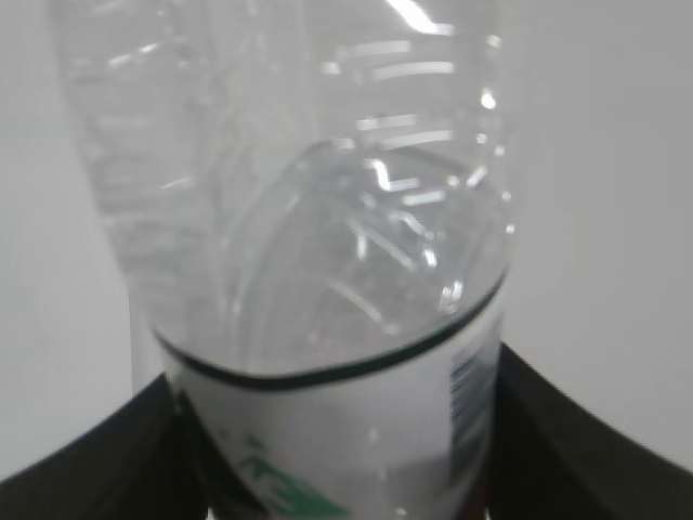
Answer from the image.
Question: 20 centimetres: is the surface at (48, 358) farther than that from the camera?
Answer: yes

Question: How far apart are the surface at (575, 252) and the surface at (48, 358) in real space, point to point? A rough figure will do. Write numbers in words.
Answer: thirty-six centimetres

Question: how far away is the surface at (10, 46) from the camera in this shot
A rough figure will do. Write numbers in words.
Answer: thirty-five centimetres

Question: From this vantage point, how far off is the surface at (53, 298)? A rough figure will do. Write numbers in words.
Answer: thirty-nine centimetres

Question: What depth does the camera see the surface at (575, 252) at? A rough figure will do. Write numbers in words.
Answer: thirty-three centimetres

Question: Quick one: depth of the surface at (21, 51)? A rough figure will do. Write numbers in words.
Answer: thirty-five centimetres

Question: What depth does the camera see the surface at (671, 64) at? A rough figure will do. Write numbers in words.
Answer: thirty-three centimetres

